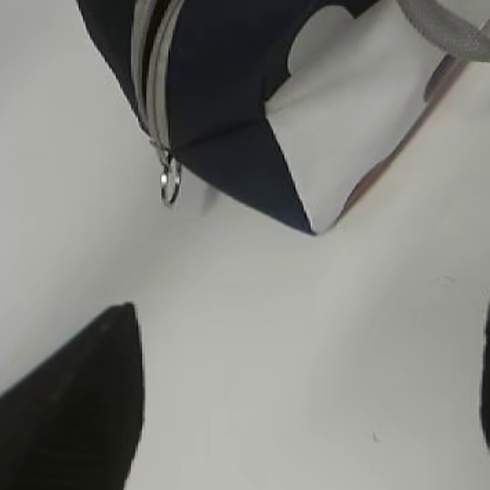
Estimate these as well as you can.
[request] To stop the grey strap at pixel 450,32 from being pushed sideways into the zipper at pixel 151,94, which side of the grey strap at pixel 450,32 should a stopper go on, right or left, as the camera sees it?
[reply] Left.
[request] Which side of the zipper at pixel 151,94, left or right in the camera view, faces away from the grey strap at pixel 450,32?
[reply] Left.
